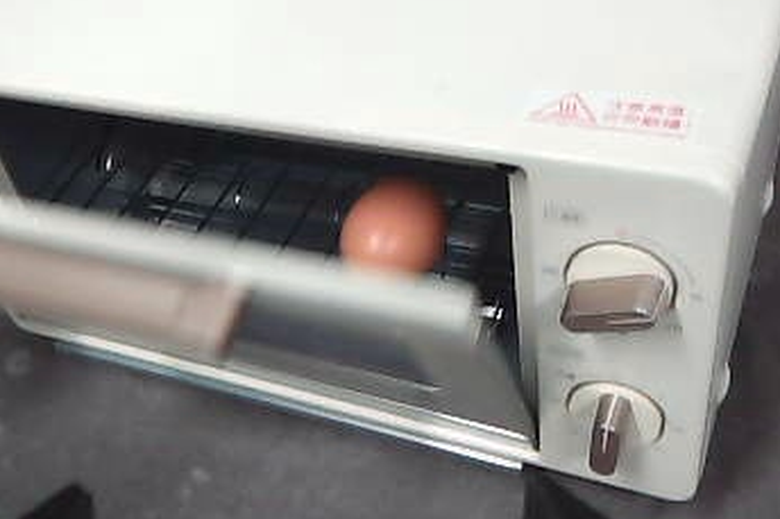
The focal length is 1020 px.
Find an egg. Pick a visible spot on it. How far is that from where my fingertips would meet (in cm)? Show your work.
Where the fingertips would meet: pixel (314, 514), depth: about 12.3 cm
Egg: pixel (393, 218), depth: about 45.8 cm
Ahead = object depth - fingertip depth = 45.8 - 12.3 = 33.5 cm
Right of the fingertips: about 3.8 cm
Down from the fingertips: about -5.2 cm
Straight-line distance = sqrt(ahead^2 + right^2 + down^2) = sqrt(33.5^2 + 3.8^2 + (-5.2)^2) = 34.1 cm
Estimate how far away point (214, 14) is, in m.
0.421
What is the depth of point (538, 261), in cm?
35.9
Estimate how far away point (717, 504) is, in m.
0.450
